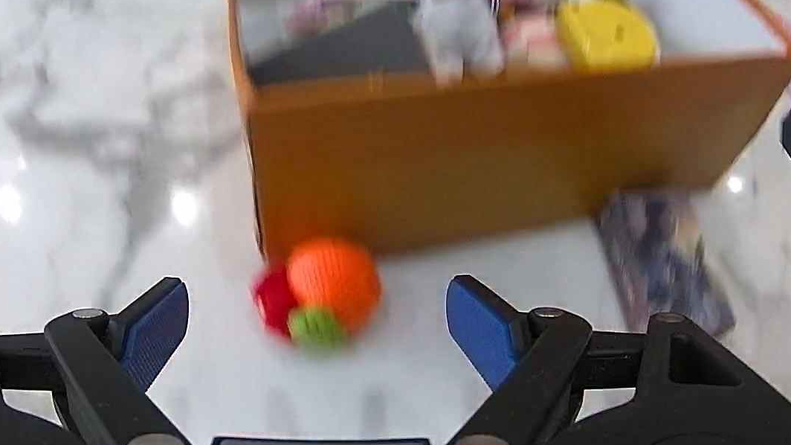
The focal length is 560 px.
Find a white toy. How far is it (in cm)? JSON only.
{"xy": [456, 25], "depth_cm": 27.1}
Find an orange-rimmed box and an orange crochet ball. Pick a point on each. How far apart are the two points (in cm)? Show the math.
Orange-rimmed box: pixel (393, 163), depth ≈ 20.2 cm
Orange crochet ball: pixel (331, 274), depth ≈ 21.9 cm
Gap across the image ≈ 5.0 cm
Depth gap = 21.9 − 20.2 = 1.7 cm
Total distance = √(gap across the image² + depth gap²) = √(5.0² + 1.7²) = 5.3 cm
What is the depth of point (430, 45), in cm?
27.7
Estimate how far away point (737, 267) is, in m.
0.26
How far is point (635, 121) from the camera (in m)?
0.21
